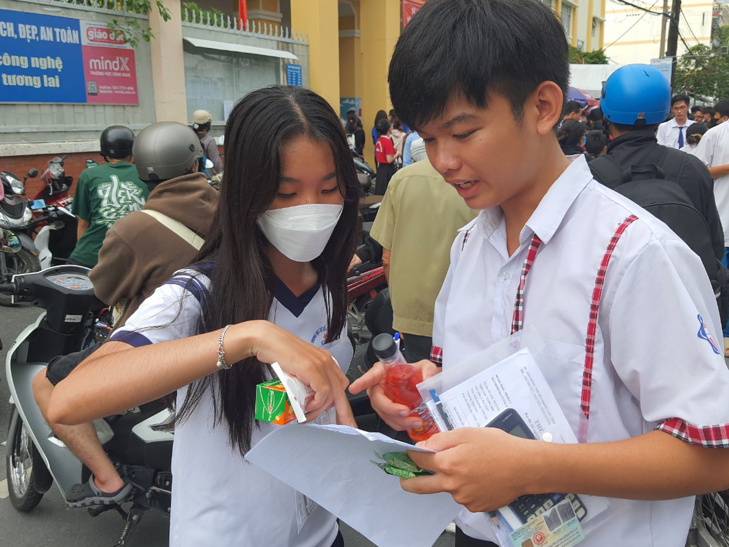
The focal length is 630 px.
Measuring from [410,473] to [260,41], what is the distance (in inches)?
402

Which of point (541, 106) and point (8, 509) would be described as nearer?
point (541, 106)

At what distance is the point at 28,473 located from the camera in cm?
290

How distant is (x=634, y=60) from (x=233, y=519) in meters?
72.9

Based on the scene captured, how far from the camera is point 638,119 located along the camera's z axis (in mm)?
3052

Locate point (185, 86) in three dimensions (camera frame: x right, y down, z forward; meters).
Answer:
(-2.59, -2.71, 9.06)

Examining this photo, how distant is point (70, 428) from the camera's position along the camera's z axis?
8.15ft

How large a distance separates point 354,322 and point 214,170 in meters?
3.46

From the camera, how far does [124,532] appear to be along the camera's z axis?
2.54 metres

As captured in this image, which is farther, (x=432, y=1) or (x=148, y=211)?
(x=148, y=211)

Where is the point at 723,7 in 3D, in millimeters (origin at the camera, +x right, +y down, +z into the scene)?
(41351, -30572, 70936)

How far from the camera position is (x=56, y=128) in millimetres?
7195

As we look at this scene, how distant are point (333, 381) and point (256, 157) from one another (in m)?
0.48

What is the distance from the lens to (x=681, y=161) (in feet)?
10.3

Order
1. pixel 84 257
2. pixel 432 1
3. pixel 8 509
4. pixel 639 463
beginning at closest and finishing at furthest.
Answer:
1. pixel 639 463
2. pixel 432 1
3. pixel 8 509
4. pixel 84 257

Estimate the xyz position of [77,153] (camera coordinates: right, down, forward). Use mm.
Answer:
(-3393, -1422, 7429)

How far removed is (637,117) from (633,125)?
5 cm

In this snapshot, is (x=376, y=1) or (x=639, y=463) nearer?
(x=639, y=463)

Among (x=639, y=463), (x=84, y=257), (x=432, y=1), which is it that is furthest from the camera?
(x=84, y=257)

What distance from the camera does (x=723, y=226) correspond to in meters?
4.93

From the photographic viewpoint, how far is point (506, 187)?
1.03 metres

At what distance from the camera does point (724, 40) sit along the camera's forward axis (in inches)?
2021

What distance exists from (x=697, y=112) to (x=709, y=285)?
15.2 meters
